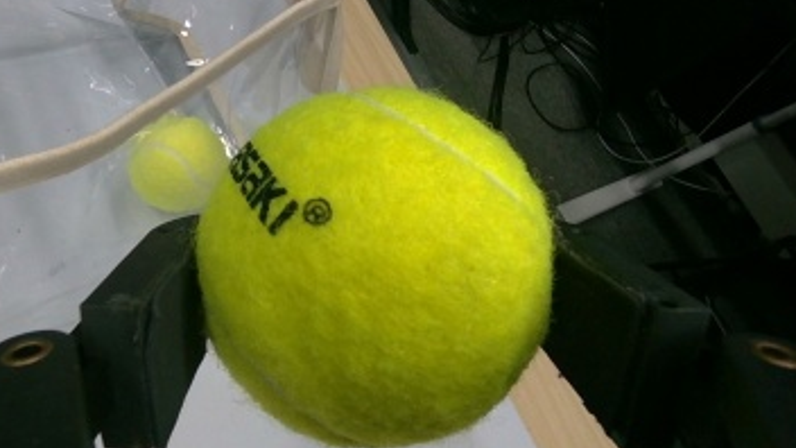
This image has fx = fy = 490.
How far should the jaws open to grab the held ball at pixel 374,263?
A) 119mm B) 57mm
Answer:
B
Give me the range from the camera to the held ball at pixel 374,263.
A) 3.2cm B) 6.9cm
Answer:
B
